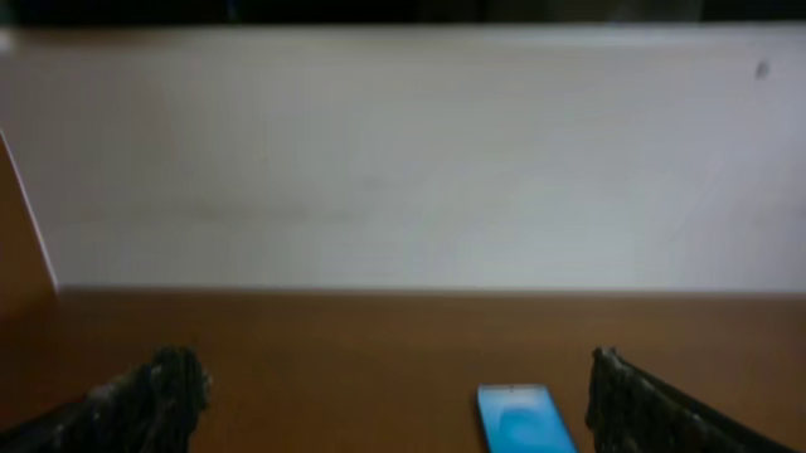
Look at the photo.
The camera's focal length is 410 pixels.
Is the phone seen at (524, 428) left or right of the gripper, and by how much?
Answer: 11.2cm to the right
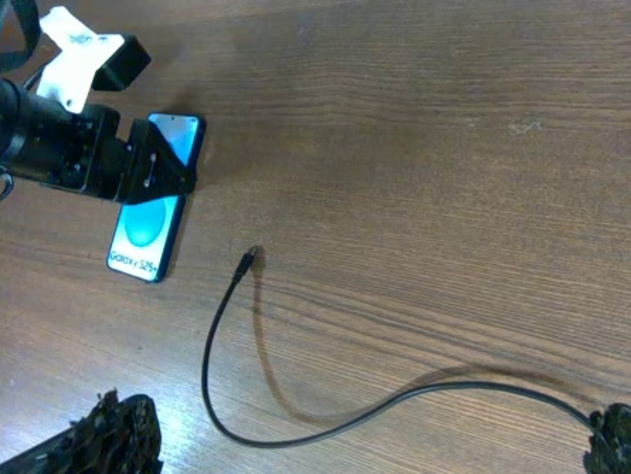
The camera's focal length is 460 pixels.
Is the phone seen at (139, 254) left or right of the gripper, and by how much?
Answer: 22.9cm to the left
